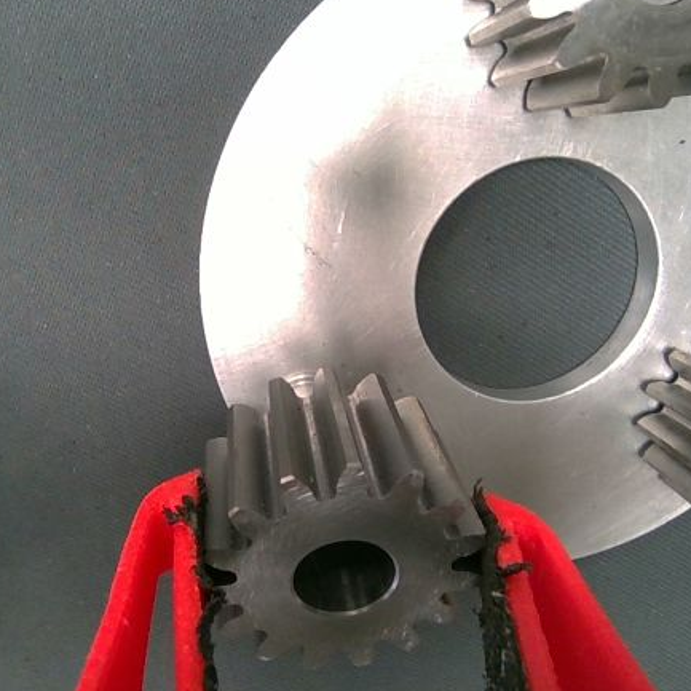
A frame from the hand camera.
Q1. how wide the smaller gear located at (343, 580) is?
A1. 3.8cm

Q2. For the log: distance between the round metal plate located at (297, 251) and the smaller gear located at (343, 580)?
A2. 6.4cm

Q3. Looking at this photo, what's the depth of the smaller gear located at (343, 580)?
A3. 9.3cm

